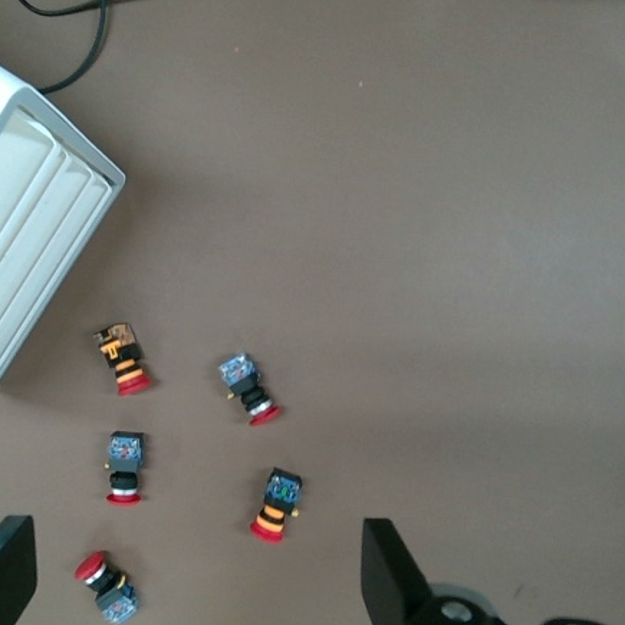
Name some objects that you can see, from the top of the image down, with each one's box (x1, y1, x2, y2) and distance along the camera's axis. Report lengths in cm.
- small toy figure: [93, 323, 151, 397]; 59.7 cm
- small toy figure: [218, 352, 280, 425]; 60.3 cm
- small toy figure: [105, 431, 145, 507]; 61.5 cm
- small toy figure: [250, 467, 302, 543]; 60.9 cm
- small toy figure: [75, 552, 138, 625]; 62.5 cm

